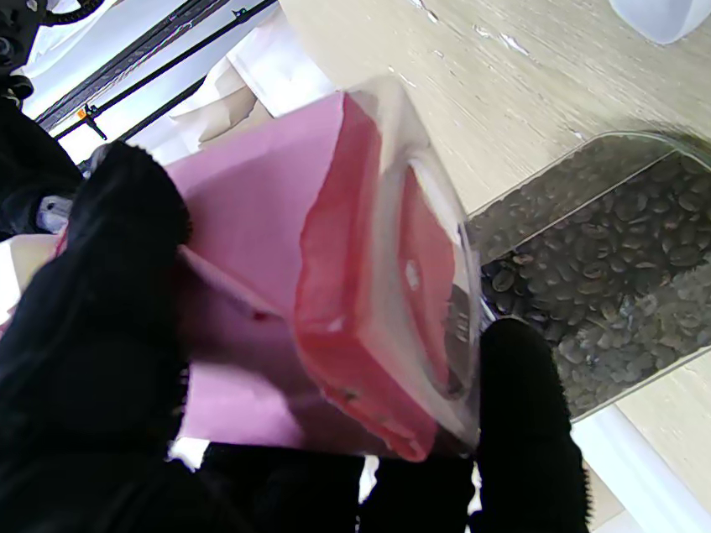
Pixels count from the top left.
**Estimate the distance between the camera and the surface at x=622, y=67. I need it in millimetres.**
249 mm from the camera.

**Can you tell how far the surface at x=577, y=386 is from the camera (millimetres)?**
It's 221 mm away.

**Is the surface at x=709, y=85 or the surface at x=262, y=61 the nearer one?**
The closer one is the surface at x=709, y=85.

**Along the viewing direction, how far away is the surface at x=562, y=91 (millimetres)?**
Roughly 302 mm.

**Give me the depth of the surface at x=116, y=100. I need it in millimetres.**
I'd estimate 1522 mm.

